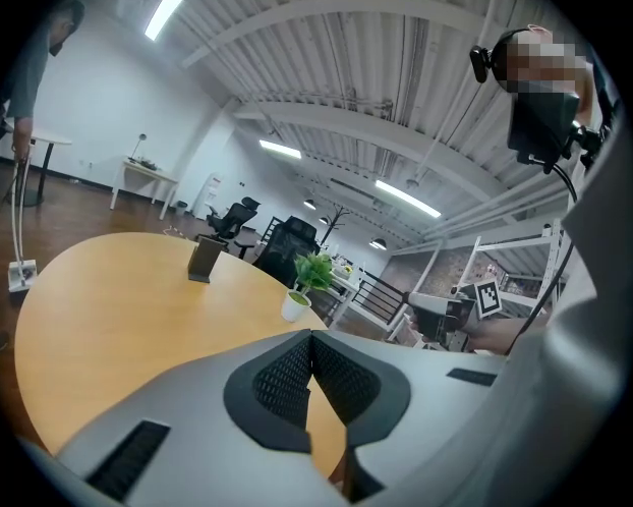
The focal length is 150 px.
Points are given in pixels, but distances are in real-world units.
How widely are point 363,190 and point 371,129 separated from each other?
214.0 cm

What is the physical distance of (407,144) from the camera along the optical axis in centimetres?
160.9

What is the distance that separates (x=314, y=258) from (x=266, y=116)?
328.1cm

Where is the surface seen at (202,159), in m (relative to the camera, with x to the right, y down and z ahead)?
(-2.565, -2.119, 2.611)

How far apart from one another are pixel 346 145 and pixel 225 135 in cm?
281.6

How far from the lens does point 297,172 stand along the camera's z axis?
200.00 inches

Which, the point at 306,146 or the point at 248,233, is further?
the point at 248,233

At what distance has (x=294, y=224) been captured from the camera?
4.866 feet

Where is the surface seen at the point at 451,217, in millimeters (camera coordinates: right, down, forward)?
(3085, -811, 2815)

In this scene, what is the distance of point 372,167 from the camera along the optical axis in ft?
10.036

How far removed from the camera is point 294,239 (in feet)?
4.887

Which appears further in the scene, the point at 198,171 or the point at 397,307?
the point at 397,307

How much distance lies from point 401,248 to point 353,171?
10.504ft

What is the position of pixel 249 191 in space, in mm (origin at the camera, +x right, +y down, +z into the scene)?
(-2268, -2105, 4755)

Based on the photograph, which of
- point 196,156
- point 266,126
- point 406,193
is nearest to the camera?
point 406,193

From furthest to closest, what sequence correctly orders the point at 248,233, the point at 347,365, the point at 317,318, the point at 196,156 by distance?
the point at 248,233 > the point at 196,156 > the point at 317,318 > the point at 347,365

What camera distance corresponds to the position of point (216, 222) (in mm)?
2253

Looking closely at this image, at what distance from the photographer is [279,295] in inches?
29.60

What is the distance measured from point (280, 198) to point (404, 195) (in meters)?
4.199

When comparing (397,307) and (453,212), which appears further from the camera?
(397,307)

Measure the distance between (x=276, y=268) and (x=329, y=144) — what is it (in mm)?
3112

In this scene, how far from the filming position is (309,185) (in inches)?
203.68

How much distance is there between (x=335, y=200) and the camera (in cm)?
509.1
